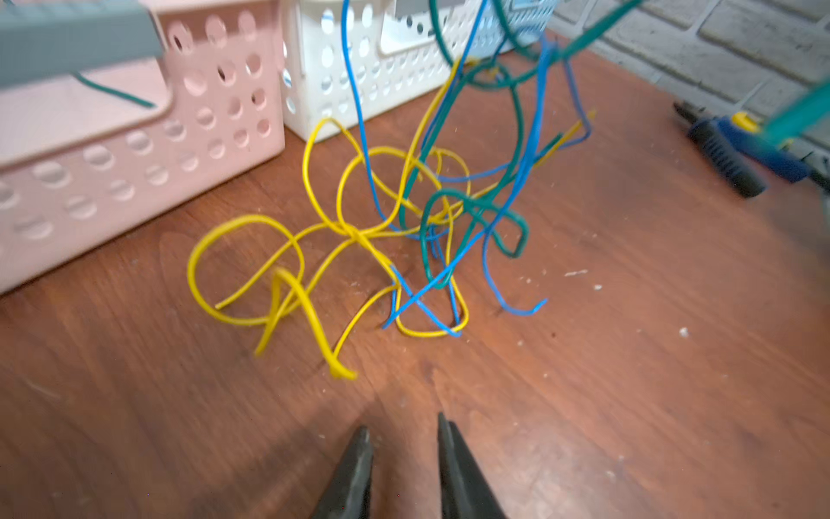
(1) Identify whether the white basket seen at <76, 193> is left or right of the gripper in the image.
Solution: left
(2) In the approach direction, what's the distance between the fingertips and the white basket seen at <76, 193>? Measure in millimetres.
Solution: roughly 49mm
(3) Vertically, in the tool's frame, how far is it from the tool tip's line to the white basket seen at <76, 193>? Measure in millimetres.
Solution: up: 61mm
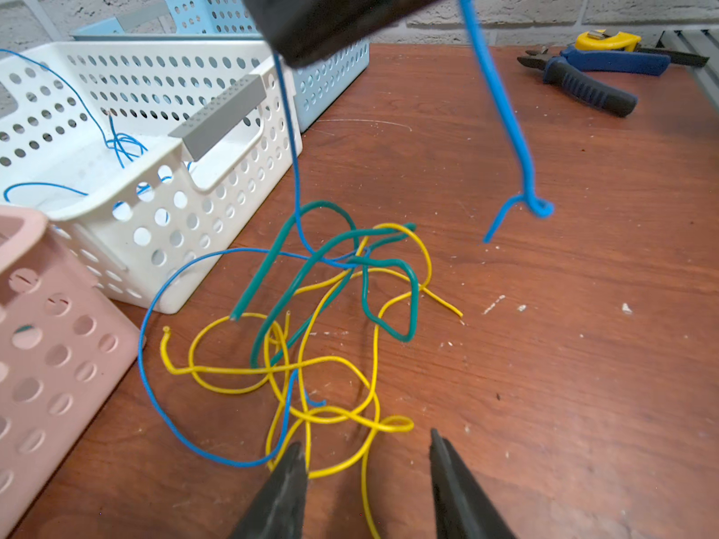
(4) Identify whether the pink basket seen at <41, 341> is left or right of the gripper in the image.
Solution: left
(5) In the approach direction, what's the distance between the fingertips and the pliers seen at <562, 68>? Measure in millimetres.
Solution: roughly 318mm
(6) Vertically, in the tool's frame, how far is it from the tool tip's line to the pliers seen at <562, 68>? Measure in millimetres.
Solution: up: 128mm
